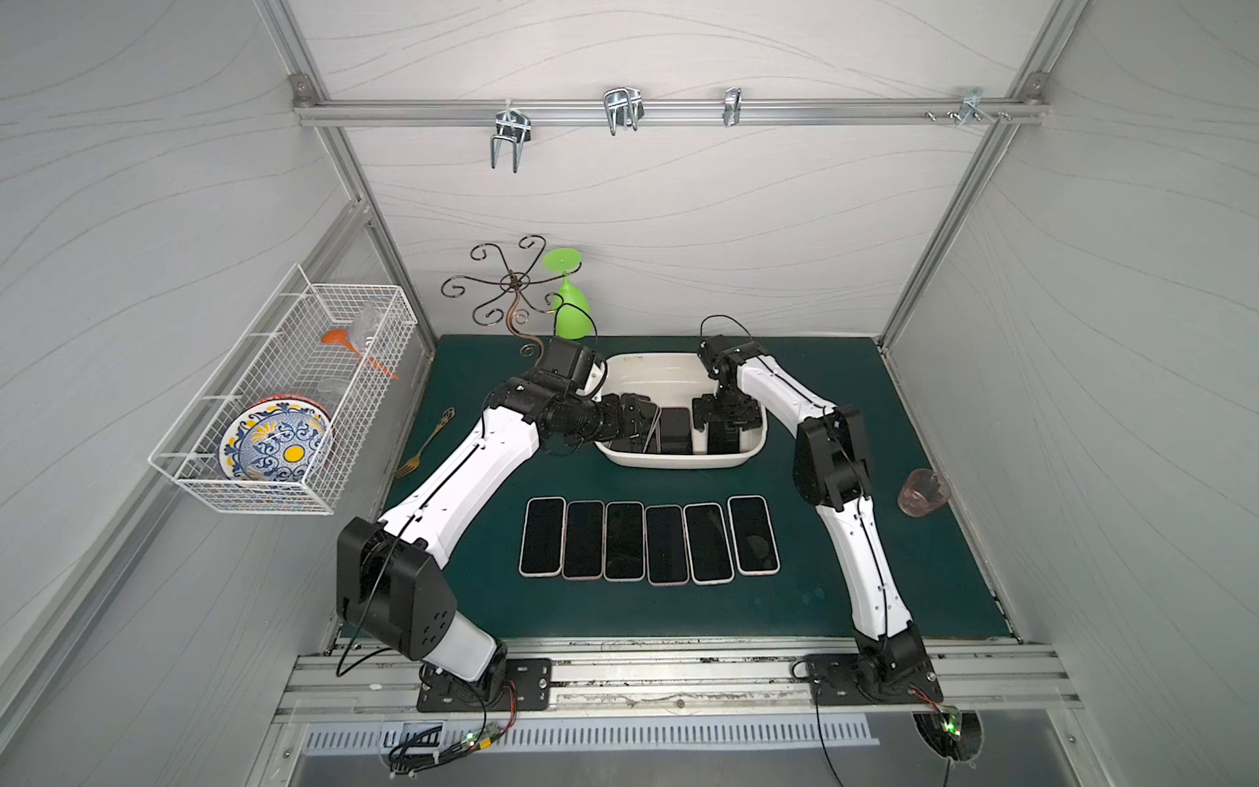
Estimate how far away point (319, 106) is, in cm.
80.1
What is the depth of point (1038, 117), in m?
0.809
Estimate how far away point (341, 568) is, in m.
0.441
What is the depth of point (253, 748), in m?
0.701
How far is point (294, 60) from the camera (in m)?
0.758
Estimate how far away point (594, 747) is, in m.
0.702
